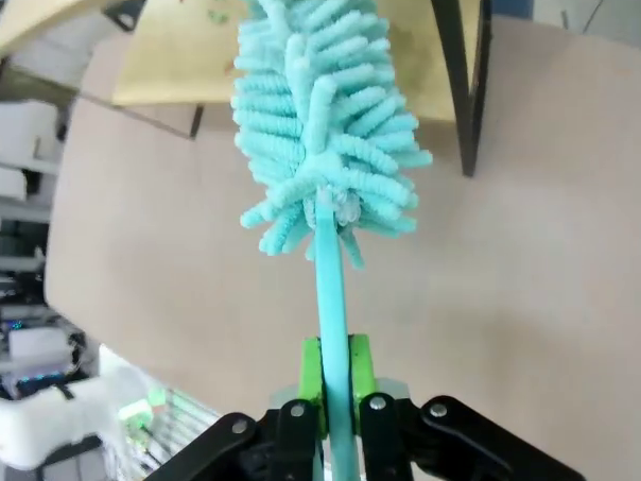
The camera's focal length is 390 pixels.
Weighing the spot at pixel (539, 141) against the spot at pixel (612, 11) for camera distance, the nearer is the spot at pixel (539, 141).
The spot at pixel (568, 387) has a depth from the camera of 33 centimeters.
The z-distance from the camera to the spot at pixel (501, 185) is 39 centimeters.
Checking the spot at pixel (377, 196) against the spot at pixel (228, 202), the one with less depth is the spot at pixel (377, 196).
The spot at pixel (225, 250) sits 52 centimeters from the camera.
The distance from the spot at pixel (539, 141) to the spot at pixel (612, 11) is 115 centimeters.
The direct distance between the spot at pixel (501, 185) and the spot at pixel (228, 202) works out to 34 centimeters.
